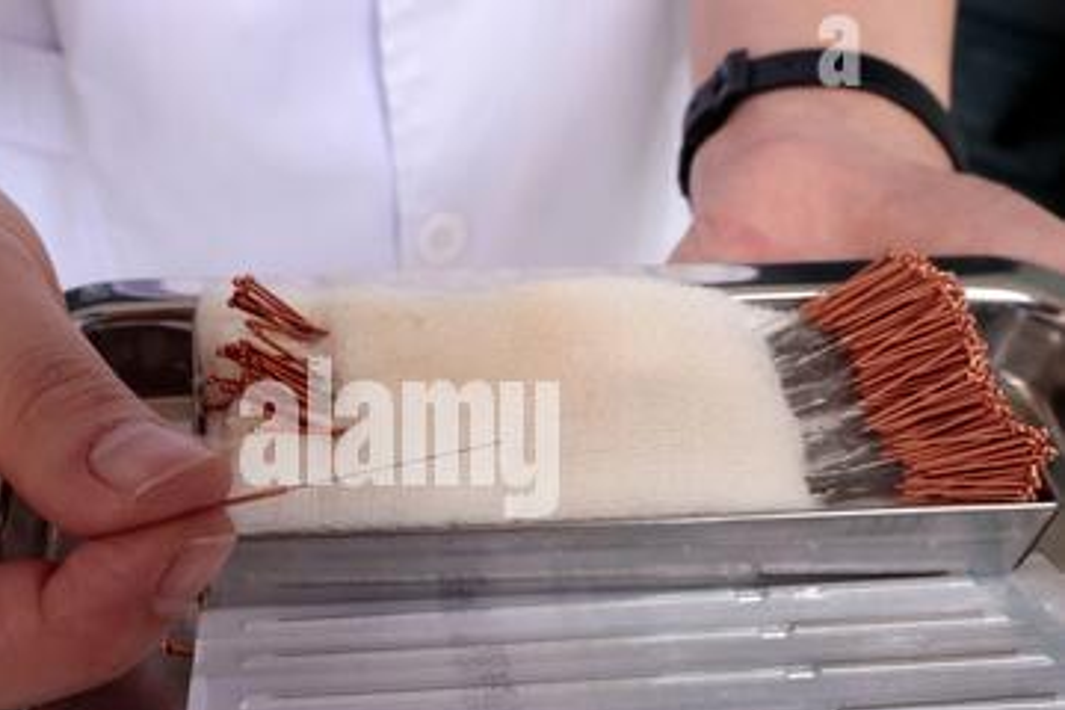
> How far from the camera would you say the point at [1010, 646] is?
316 millimetres
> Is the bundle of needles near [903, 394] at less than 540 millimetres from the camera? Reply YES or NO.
YES
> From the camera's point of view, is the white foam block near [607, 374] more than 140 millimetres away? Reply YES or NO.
YES
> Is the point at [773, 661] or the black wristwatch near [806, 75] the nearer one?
the point at [773, 661]
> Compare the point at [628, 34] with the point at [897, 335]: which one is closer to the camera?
the point at [897, 335]
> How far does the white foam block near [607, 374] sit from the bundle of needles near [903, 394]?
54 millimetres
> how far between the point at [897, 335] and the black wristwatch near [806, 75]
116 millimetres
